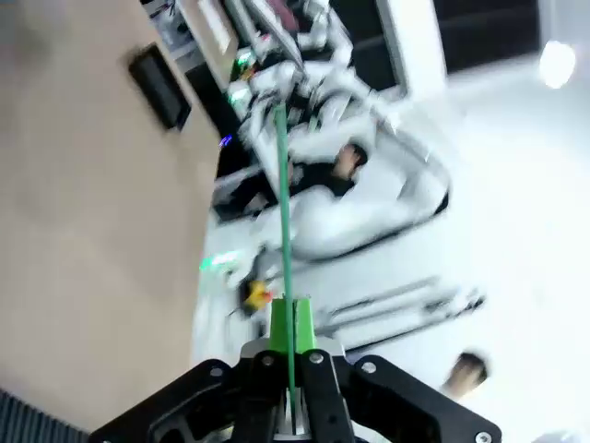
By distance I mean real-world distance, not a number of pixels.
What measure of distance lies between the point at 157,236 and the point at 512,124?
15.373 feet

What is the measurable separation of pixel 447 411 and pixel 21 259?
35.3cm

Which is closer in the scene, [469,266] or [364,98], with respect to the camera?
[364,98]

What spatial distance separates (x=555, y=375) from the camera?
1953mm

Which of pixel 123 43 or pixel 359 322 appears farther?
pixel 359 322

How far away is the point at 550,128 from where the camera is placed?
3.349 meters

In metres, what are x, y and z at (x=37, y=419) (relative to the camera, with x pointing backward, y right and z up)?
(-0.186, -0.218, -0.164)

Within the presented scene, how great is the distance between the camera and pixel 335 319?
3117 millimetres

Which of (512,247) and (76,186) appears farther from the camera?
(512,247)

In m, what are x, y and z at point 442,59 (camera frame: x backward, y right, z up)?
(-4.263, 2.246, 2.522)

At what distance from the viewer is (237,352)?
38.39 inches

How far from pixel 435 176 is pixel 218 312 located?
2.424 feet

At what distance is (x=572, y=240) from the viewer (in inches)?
98.54

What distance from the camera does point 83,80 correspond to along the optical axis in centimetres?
40.3

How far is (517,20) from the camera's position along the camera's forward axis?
381.4 centimetres

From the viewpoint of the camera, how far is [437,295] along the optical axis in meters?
2.845

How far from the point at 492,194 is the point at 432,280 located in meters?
1.247
